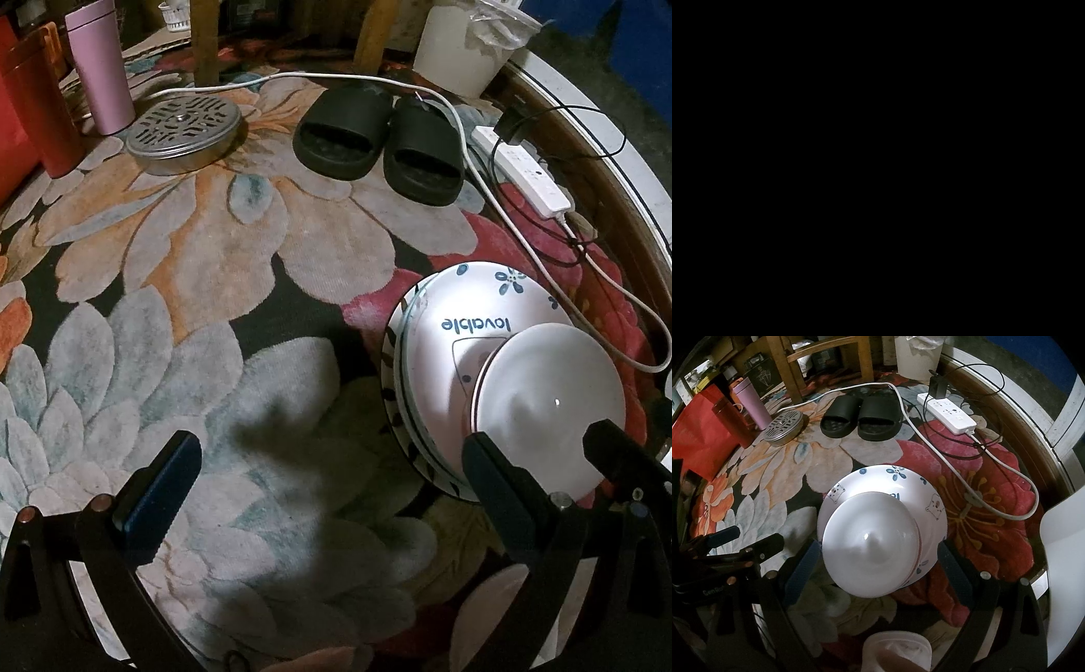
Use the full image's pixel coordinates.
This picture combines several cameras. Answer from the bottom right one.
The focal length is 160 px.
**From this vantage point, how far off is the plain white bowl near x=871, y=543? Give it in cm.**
16.7

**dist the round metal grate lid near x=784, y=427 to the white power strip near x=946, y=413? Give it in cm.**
44.4

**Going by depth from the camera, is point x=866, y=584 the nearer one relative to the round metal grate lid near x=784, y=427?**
Yes

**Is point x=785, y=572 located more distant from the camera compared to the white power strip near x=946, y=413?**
No

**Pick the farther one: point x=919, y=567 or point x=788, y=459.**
point x=788, y=459

